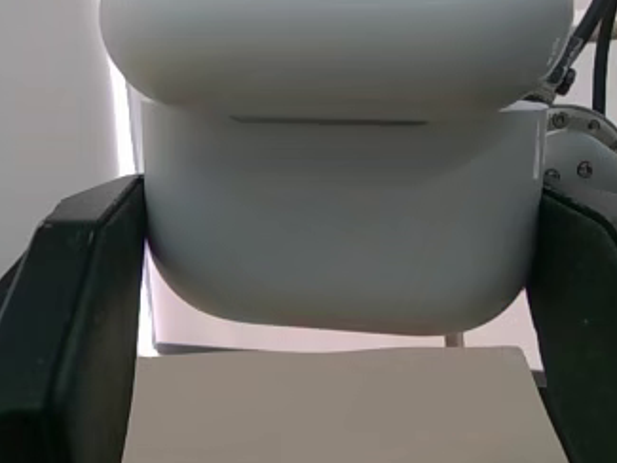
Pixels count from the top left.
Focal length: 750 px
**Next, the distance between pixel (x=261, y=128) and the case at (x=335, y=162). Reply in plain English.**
A straight line from pixel (x=261, y=128) to the case at (x=335, y=162) would be 1 cm long.

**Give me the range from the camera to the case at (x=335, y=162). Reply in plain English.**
The photo places the case at (x=335, y=162) at a depth of 9 cm.

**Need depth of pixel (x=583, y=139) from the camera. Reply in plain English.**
The range from the camera to pixel (x=583, y=139) is 26 cm.

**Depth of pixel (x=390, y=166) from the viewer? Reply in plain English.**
From where the picture was taken, pixel (x=390, y=166) is about 9 cm away.

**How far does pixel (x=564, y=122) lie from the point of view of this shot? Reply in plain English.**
Judging by eye, pixel (x=564, y=122) is 26 cm from the camera.

